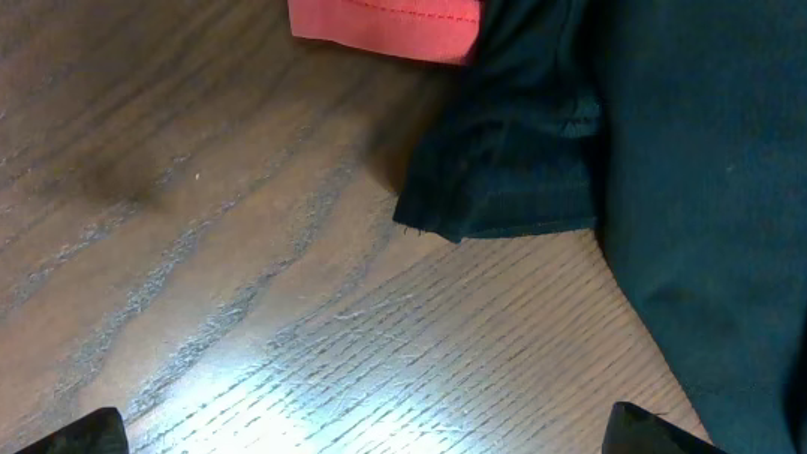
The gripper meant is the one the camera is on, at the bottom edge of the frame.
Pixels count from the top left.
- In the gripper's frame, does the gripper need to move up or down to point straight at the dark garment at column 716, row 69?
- up
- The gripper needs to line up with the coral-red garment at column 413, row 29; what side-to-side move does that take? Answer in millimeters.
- right by 15 millimeters
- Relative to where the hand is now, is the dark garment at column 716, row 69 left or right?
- right
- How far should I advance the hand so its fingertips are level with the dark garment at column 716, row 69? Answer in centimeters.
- 8.4 centimeters
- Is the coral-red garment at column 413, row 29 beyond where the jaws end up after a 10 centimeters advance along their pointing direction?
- no
